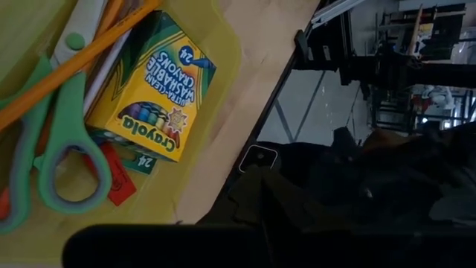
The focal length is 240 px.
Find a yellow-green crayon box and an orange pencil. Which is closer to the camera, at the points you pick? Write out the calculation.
Yellow-green crayon box: pixel (143, 115), depth ≈ 17.4 cm
Orange pencil: pixel (24, 103), depth ≈ 12.4 cm
Compare the depths: 12.4 < 17.4
Closer to the camera: orange pencil
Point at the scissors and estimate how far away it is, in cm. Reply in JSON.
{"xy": [68, 134], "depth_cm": 14.4}
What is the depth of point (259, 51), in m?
0.330
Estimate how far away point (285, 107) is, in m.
1.998
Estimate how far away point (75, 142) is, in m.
0.146
